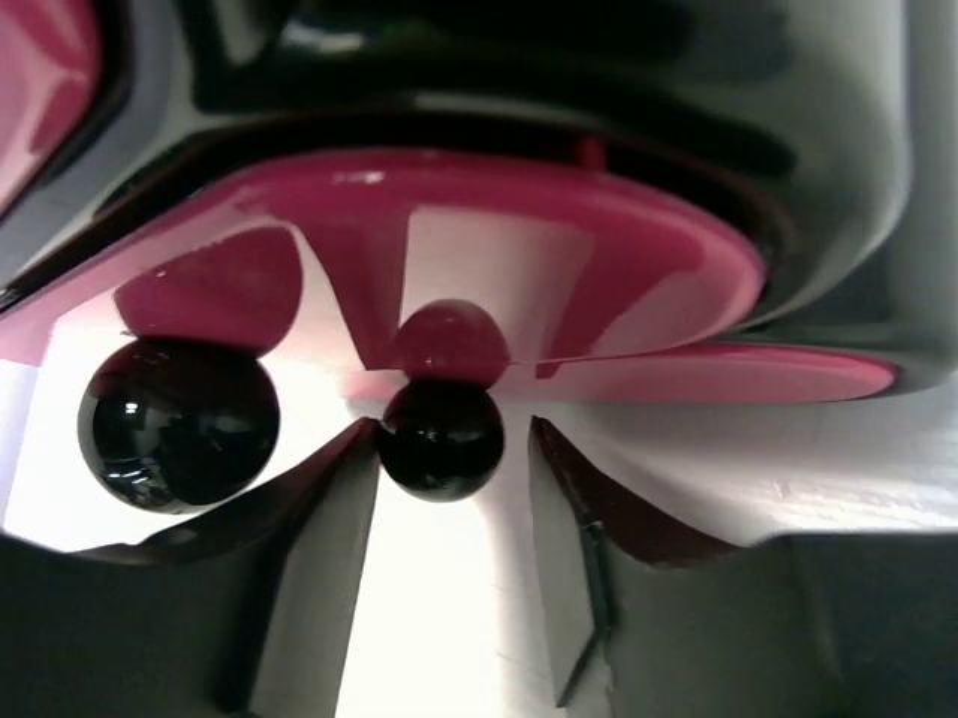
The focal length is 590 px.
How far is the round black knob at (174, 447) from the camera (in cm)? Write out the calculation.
Physical size ≈ 2.7 cm
Edges: (165, 512), (189, 343)
Size in pixels = √((189 − 165)² + (512 − 343)²) = 171 px
Depth = focal length × physical size ÷ size in pixels = 590 × 2.7 ÷ 171 = 9.3 cm
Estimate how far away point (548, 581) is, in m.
0.114
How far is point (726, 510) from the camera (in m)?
0.125
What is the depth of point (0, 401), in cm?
67.5
